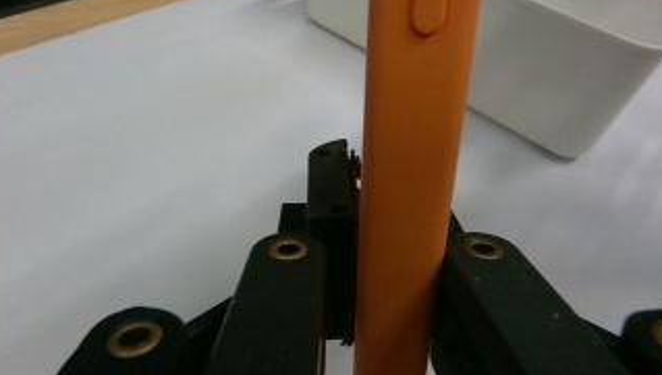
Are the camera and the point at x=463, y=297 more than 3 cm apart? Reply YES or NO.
YES

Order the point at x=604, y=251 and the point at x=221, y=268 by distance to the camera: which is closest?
the point at x=221, y=268

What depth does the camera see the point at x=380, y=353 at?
approx. 8.1 cm

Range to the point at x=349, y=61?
approx. 37.3 cm

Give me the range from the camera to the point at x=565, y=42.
approx. 27.1 cm

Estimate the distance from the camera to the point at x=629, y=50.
approx. 25.3 cm

